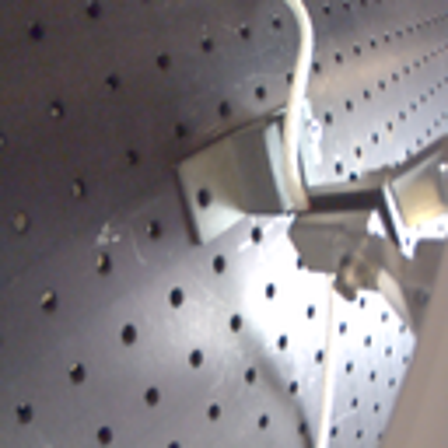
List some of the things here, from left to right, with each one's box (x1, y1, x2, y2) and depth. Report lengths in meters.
1. metal pegboard: [0, 0, 448, 448]; 0.146 m
2. metal bracket: [178, 102, 322, 245]; 0.174 m

